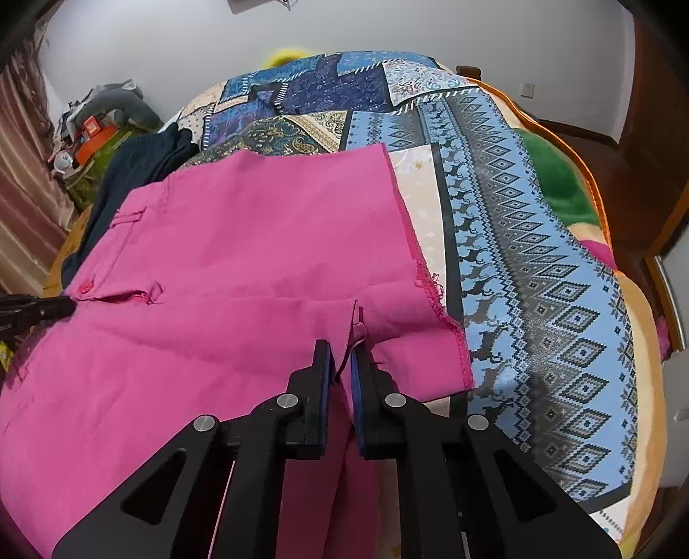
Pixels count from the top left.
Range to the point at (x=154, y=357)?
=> Approximately 12.8 centimetres.
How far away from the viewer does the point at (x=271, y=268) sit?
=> Looks like 16.1 centimetres.
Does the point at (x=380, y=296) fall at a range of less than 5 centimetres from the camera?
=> No
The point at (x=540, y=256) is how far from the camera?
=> Estimated at 11.3 centimetres.
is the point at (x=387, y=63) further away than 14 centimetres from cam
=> Yes
